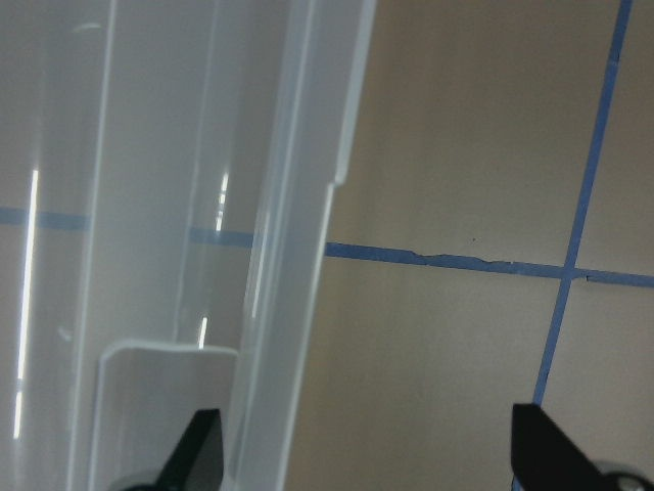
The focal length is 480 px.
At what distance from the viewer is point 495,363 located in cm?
38.6

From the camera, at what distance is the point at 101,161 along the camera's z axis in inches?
11.59

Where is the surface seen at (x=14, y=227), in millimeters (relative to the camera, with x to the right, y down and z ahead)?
(-194, -11, 292)

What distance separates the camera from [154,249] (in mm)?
312

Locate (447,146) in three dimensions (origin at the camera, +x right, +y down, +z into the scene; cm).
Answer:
(8.4, -7.0, 33.9)

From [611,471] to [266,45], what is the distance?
466 millimetres

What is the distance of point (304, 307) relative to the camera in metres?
0.342

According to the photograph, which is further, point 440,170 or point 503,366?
point 503,366

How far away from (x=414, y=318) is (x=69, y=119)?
0.268m

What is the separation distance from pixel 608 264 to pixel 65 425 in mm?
427

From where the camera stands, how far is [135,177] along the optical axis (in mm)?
300

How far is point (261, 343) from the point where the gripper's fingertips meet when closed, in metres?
0.190

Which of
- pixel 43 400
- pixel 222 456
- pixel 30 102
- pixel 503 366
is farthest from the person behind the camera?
pixel 503 366

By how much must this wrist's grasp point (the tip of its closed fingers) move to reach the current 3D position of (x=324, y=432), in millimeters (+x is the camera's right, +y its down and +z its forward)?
(-15, 86, 206)

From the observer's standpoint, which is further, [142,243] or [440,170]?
[440,170]

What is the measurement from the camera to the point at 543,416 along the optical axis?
13.3 centimetres

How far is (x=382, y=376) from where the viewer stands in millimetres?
367

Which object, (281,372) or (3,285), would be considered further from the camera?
(281,372)

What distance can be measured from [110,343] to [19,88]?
0.167 m

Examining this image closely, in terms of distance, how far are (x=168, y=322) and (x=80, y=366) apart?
0.064m

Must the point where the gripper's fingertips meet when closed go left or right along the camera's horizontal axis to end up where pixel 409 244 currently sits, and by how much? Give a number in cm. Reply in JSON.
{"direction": "right", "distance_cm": 4.7}

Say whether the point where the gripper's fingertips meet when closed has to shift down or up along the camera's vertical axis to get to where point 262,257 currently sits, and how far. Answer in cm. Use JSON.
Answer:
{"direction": "up", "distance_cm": 5.0}

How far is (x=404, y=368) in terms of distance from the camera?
36.9 cm

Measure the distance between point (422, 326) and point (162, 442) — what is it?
20.7cm

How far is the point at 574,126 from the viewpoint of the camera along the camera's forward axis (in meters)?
0.356

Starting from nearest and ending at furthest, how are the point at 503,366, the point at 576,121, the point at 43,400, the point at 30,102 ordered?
the point at 30,102 < the point at 43,400 < the point at 576,121 < the point at 503,366

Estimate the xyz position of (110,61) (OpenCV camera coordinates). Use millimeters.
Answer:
(-131, -110, 284)
